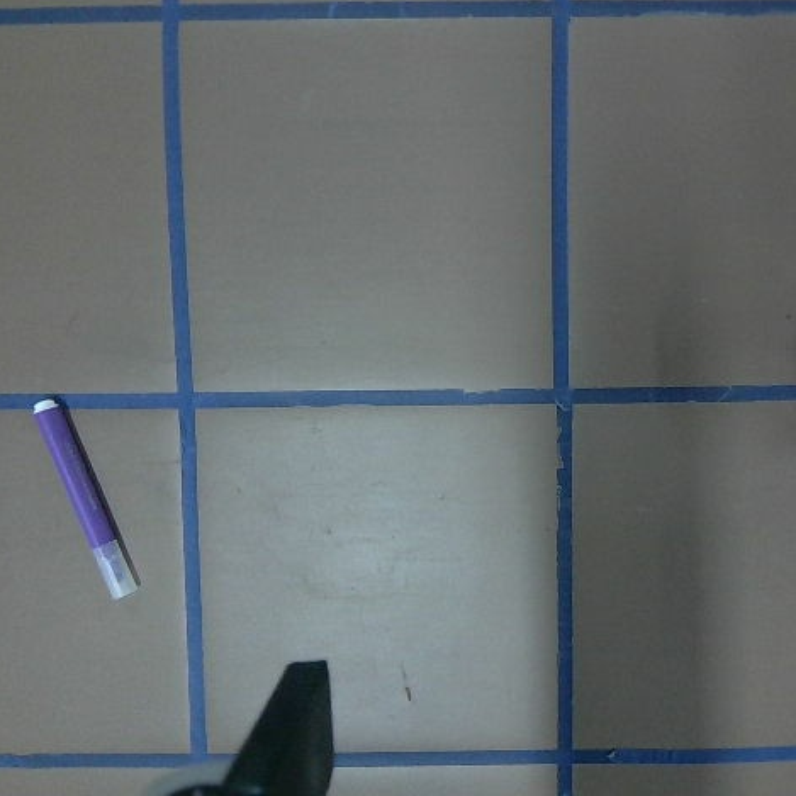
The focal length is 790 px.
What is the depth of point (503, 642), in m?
0.516
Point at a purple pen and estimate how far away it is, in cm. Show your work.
Position in the image: (85, 520)
Edge pixels: (44, 398), (127, 594)
Apparent size = sqrt((127 - 44)**2 + (594 - 398)**2) = 213 px
Physical size ~ 13.6 cm
Depth = focal length * physical size / apparent size = 790 * 13.6 / 213 = 50.4 cm
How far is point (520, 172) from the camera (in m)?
0.494
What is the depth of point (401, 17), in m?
0.486
